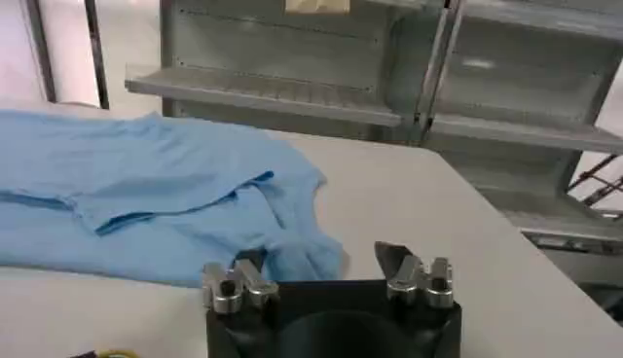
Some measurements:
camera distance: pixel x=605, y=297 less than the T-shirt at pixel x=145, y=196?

no

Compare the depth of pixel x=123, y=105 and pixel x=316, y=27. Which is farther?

That would be pixel x=316, y=27.

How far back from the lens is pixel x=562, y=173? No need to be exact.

Pixel x=562, y=173 sits about 1505 mm away.

